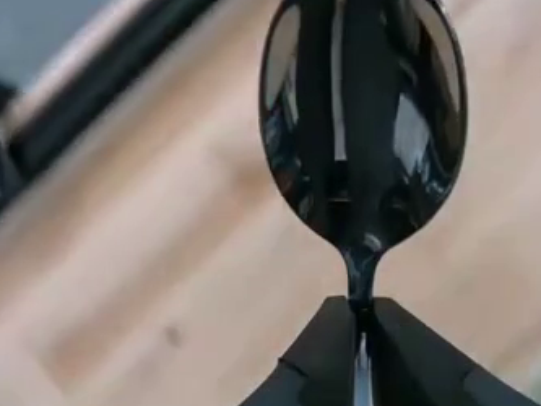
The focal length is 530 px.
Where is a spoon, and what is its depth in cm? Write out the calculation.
Location: (363, 99)
Edges: (260, 131), (465, 131)
Span in the image = 465 - 260 = 205 px
Actual span ≈ 3.8 cm
Depth = focal length * actual span / span in the image = 530 * 3.8 / 205 = 9.8 cm
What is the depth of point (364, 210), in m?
0.099
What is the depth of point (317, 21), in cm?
9.4
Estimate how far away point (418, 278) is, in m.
0.251
